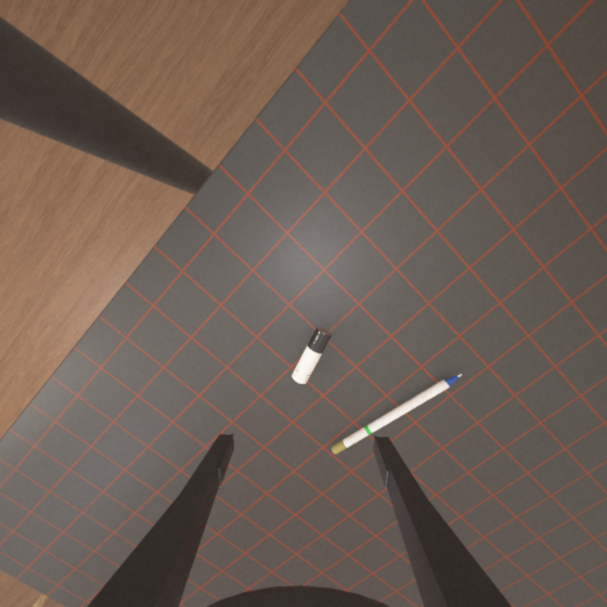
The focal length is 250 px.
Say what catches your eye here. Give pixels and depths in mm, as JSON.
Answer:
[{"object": "pen", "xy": [394, 414], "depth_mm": 230}, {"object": "battery", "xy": [311, 354], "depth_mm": 209}]

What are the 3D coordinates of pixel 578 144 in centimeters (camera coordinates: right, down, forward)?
(19.8, -11.4, 18.0)

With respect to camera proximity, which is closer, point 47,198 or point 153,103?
point 153,103

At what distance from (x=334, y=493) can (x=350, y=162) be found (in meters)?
0.315

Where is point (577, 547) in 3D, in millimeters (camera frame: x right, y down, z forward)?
(301, 269, 275)

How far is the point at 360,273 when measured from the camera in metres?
0.206

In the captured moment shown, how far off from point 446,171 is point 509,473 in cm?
29.5

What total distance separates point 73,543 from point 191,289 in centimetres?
34.4

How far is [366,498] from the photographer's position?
0.264m

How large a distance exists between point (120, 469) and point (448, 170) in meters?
0.411

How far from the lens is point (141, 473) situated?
10.30 inches

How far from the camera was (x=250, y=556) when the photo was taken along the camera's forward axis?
288 mm

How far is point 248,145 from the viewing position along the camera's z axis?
0.185 meters

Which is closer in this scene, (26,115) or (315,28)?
(26,115)

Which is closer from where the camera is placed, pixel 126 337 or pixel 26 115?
pixel 126 337

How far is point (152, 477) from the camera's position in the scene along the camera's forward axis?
10.35 inches

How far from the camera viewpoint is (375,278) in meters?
0.207

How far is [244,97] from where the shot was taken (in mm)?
852
